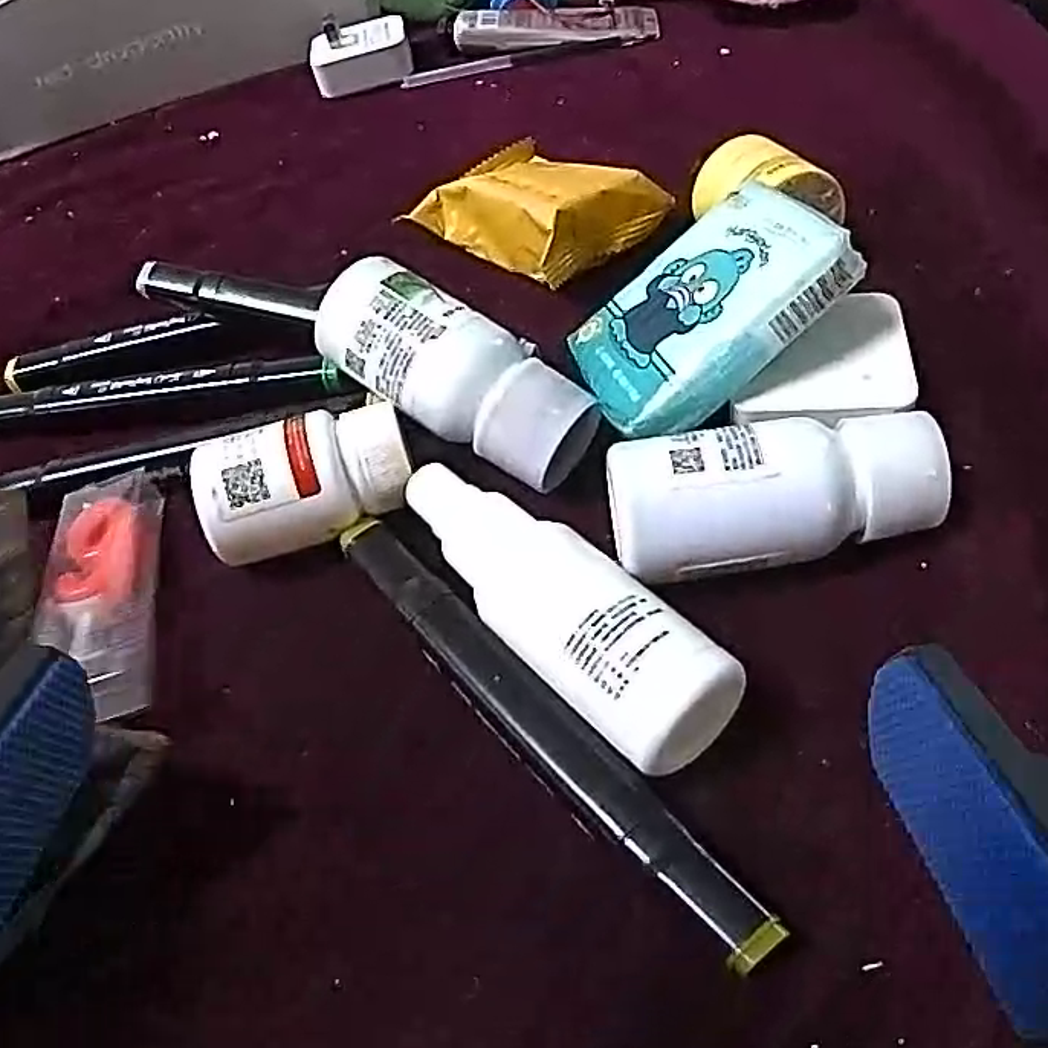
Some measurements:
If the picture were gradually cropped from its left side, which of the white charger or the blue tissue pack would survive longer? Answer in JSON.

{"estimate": "the blue tissue pack"}

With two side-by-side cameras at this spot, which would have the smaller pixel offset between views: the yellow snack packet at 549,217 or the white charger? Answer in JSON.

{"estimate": "the white charger"}

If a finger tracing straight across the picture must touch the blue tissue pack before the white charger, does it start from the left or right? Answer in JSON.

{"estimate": "right"}

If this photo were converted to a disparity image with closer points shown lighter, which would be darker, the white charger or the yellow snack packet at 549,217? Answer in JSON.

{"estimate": "the white charger"}

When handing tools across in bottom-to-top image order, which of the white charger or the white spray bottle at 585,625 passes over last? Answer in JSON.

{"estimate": "the white charger"}

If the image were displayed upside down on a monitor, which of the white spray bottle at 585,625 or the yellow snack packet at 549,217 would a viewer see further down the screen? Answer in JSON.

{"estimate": "the yellow snack packet"}

